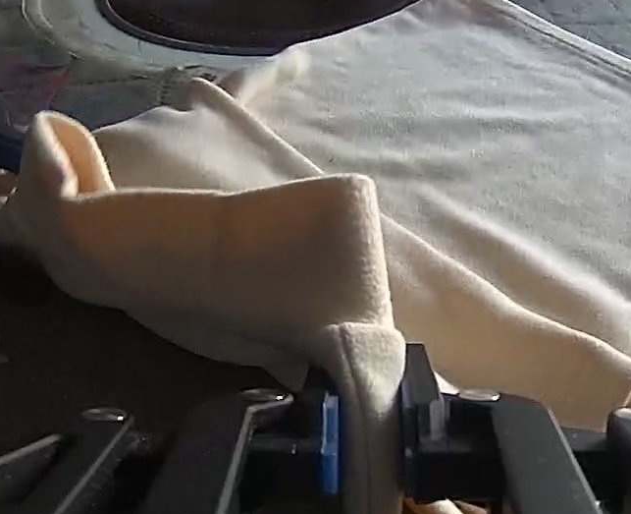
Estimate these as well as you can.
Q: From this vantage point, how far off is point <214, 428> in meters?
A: About 0.092 m.
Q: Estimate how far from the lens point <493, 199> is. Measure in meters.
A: About 0.272 m.
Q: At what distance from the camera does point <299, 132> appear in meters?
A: About 0.305 m.
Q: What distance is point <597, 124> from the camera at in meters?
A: About 0.311 m.
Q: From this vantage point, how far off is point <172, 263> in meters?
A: About 0.171 m.
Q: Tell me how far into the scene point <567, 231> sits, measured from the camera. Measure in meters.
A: About 0.257 m.
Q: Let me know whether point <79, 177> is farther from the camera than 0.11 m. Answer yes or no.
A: Yes.
